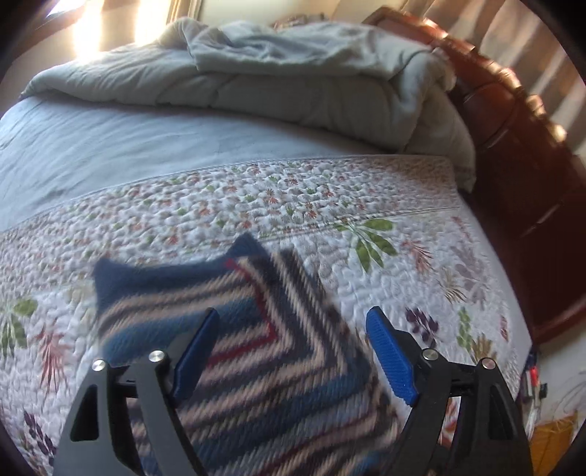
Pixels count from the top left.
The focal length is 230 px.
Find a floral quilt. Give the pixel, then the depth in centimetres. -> x=330, y=197, 36.9 centimeters
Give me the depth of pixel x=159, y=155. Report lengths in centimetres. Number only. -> 33.5
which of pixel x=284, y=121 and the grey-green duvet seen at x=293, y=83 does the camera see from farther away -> pixel x=284, y=121
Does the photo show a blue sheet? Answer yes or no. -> yes
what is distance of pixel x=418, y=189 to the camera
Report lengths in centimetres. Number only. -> 48.4
